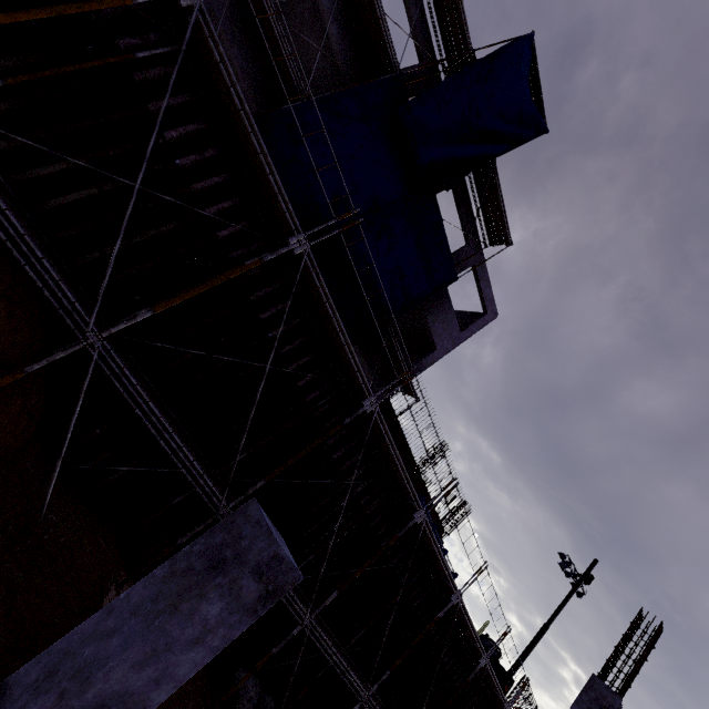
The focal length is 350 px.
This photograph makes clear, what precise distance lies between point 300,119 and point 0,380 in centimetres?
1053

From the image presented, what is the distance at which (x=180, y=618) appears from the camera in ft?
8.71

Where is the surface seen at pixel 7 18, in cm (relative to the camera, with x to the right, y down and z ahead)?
(-447, -432, 456)

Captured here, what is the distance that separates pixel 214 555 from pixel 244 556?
0.33 meters

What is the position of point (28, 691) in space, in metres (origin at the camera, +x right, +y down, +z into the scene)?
(-2.31, 2.39, 2.51)

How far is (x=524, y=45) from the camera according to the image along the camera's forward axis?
1513 cm

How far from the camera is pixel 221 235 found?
7.72 m

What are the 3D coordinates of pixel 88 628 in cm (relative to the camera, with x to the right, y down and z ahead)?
(-210, 217, 280)

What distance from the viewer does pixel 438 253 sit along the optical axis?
1495 centimetres

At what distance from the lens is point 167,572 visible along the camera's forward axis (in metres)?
3.01

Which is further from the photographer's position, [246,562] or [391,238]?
[391,238]

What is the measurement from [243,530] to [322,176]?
38.0 feet

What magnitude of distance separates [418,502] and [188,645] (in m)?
8.06

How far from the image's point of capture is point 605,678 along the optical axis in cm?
858

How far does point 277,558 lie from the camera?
2.99m

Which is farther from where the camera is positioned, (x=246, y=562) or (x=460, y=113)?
(x=460, y=113)

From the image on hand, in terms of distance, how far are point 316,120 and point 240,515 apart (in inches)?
482

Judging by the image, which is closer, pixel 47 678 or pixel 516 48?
pixel 47 678

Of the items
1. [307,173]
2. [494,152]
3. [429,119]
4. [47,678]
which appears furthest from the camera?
[494,152]

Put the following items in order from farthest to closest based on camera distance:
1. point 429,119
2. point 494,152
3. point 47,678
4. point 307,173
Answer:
point 494,152 → point 429,119 → point 307,173 → point 47,678

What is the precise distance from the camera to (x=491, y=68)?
47.1 feet

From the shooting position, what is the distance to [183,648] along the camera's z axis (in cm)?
271

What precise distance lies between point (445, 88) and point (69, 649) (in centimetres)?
1726
